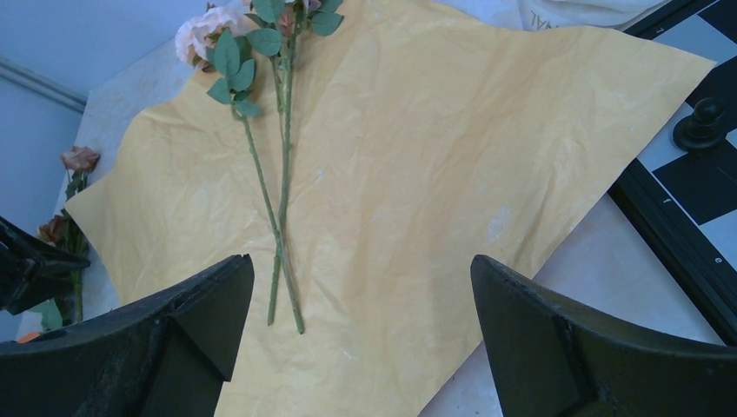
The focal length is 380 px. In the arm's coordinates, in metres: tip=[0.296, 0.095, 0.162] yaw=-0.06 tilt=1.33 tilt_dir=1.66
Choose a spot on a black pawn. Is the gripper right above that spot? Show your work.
Black pawn: pixel (700, 132)
Spot straight below the gripper: (458, 307)
Error right in the picture ~ 0.142 m
Error up in the picture ~ 0.071 m
Picture right, in the arm's axes = (cos(yaw), sin(yaw)) = (cos(-0.06), sin(-0.06)) = (0.998, -0.060)
Picture up, in the arm's axes = (-sin(yaw), cos(yaw)) = (0.060, 0.998)
Move = error right * picture right + error up * picture up = 0.142 * (0.998, -0.060) + 0.071 * (0.060, 0.998) = (0.146, 0.062) m
Goal = tip + move = (0.296, 0.095) + (0.146, 0.062) = (0.442, 0.157) m
Length of the move = sqrt(0.146**2 + 0.062**2) = 0.159 m
Lined up (within 0.02 m)? 0.159 >= 0.02, so no
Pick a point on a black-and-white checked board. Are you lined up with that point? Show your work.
Black-and-white checked board: pixel (673, 190)
Spot straight below the gripper: (458, 307)
Error right in the picture ~ 0.126 m
Error up in the picture ~ 0.047 m
Picture right, in the arm's axes = (cos(yaw), sin(yaw)) = (cos(-0.06), sin(-0.06)) = (0.998, -0.060)
Picture up, in the arm's axes = (-sin(yaw), cos(yaw)) = (0.060, 0.998)
Move = error right * picture right + error up * picture up = 0.126 * (0.998, -0.060) + 0.047 * (0.060, 0.998) = (0.129, 0.039) m
Goal = tip + move = (0.296, 0.095) + (0.129, 0.039) = (0.425, 0.134) m
Length of the move = sqrt(0.129**2 + 0.039**2) = 0.135 m
Lined up (within 0.02 m)? 0.135 >= 0.02, so no
